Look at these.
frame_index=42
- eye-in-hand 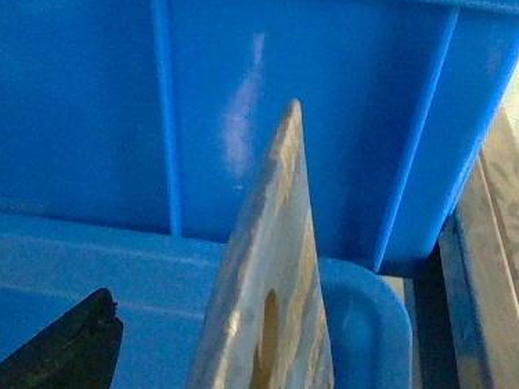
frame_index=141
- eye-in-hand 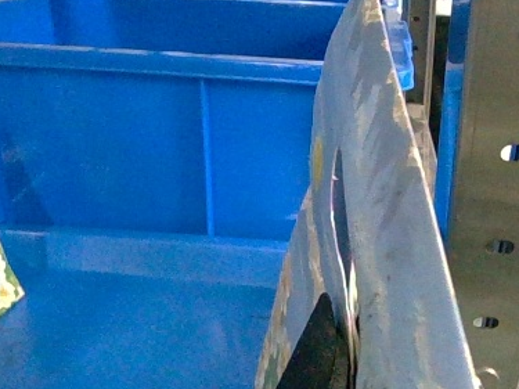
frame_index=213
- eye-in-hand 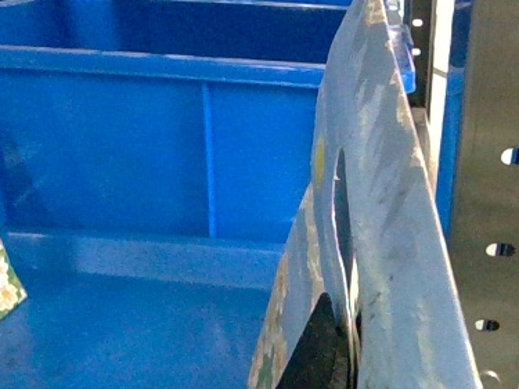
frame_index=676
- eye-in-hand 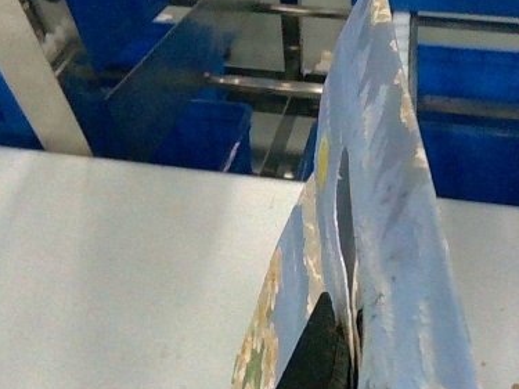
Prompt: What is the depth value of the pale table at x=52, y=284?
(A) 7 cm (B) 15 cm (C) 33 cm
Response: C

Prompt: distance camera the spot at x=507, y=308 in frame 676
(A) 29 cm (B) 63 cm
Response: A

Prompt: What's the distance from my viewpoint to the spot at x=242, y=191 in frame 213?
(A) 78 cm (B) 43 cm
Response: B

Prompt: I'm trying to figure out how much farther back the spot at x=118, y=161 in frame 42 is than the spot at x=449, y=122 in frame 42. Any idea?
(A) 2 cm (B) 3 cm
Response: B

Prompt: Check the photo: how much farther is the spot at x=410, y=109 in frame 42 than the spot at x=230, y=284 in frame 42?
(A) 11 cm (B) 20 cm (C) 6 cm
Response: A

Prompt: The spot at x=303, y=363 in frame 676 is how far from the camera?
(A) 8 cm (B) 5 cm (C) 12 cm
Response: A

